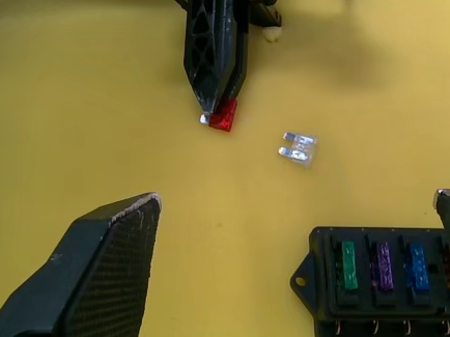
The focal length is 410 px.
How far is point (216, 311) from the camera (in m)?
0.177
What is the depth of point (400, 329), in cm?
16.9
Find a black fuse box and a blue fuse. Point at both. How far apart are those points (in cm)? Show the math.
Black fuse box: at (371, 284), depth ~ 16.2 cm
Blue fuse: at (420, 274), depth ~ 16.1 cm
Offset in the image plane ~ 2.0 cm
Depth offset = 16.2 - 16.1 = 0.1 cm
Straight-line distance = sqrt(offset in the image plane**2 + depth offset**2) = sqrt(2.0**2 + 0.1**2) = 2.0 cm
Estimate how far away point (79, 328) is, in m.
0.060
